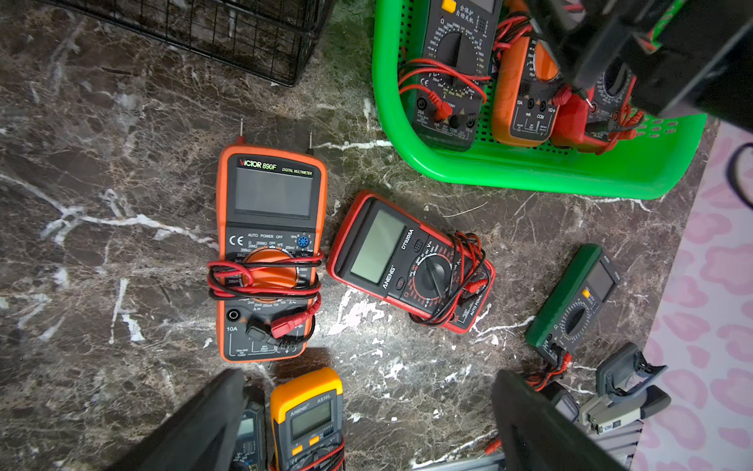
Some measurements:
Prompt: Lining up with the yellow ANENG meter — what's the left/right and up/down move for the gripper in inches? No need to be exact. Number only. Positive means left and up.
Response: 2, -6

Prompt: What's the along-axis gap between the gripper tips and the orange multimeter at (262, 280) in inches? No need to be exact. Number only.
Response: 4

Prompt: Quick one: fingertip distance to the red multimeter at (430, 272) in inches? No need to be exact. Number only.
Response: 7

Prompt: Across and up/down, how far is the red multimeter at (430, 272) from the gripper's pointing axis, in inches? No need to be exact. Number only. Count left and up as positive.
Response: -3, -3

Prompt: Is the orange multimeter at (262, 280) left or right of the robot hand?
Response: left

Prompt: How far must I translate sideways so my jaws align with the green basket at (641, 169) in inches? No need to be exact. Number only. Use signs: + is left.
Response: -12

